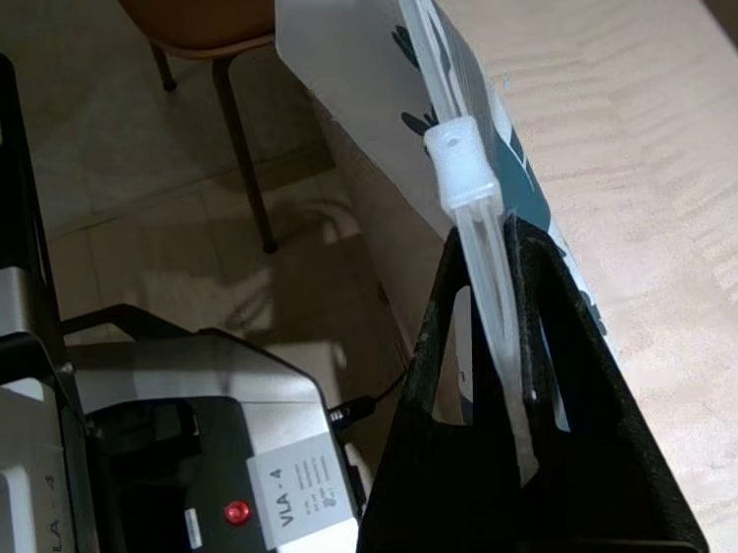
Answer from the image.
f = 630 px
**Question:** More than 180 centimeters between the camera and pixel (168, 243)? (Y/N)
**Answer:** N

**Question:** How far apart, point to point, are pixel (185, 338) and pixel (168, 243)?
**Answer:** approximately 38.0 centimeters

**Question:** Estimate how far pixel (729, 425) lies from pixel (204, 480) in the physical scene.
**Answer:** approximately 62.0 centimeters

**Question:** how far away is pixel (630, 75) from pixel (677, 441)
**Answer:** approximately 18.4 centimeters

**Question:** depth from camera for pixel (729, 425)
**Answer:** approximately 24.8 centimeters

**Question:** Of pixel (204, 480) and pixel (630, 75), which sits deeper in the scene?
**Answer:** pixel (204, 480)

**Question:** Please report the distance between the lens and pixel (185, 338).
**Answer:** approximately 81.6 centimeters

